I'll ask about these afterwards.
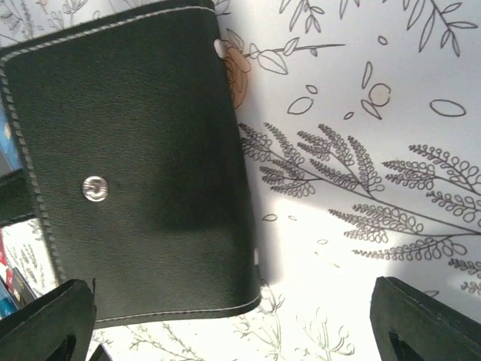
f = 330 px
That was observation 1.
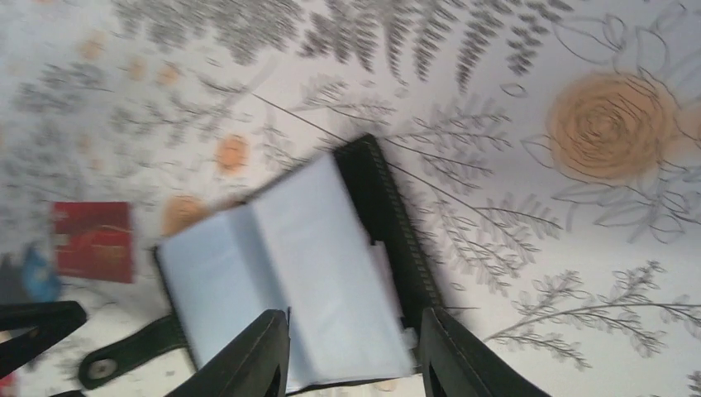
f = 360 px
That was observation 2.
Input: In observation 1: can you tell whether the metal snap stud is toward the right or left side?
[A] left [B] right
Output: A
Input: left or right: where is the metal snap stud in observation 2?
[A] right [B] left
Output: B
